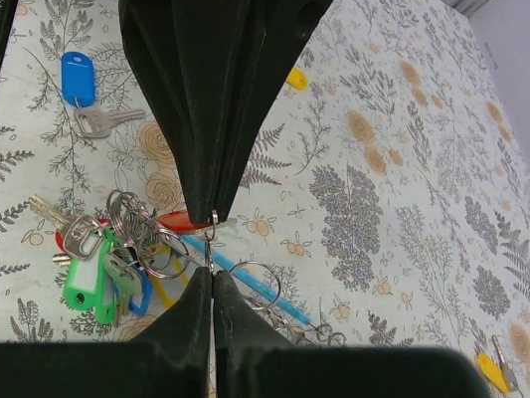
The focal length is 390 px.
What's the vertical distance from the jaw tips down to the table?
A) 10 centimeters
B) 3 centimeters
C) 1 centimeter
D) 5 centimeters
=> A) 10 centimeters
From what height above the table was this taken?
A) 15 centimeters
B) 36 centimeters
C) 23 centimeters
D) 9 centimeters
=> C) 23 centimeters
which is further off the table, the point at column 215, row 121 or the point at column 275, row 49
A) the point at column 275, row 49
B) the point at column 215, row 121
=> A) the point at column 275, row 49
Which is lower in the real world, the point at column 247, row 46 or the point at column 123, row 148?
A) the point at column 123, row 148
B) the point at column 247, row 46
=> A) the point at column 123, row 148
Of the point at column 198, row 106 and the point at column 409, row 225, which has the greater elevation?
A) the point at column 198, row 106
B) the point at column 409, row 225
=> A) the point at column 198, row 106
